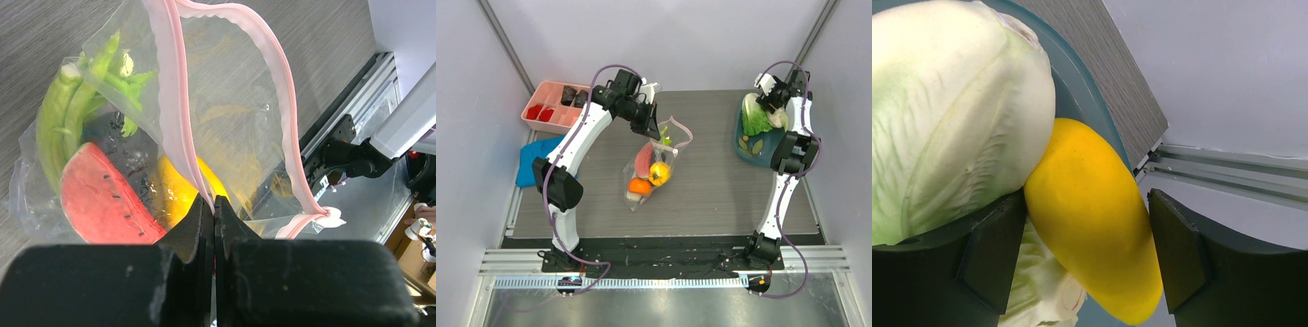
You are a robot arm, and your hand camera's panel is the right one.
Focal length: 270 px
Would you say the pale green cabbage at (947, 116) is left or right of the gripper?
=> left
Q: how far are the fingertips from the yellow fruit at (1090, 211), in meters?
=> 0.034
